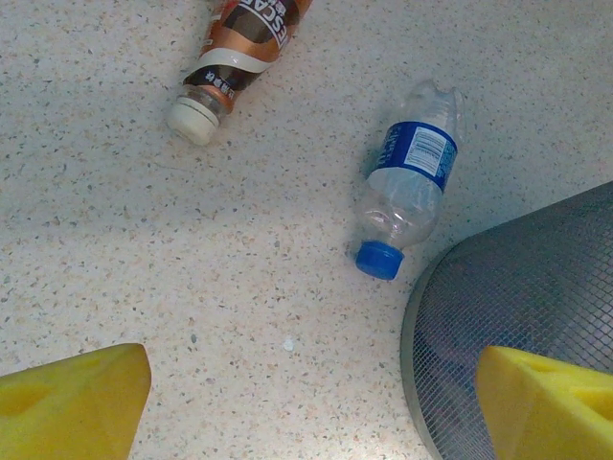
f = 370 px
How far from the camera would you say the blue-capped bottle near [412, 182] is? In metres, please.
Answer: 0.259 metres
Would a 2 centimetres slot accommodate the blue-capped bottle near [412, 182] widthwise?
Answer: no
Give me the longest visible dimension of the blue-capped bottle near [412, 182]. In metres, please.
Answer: 0.152 metres
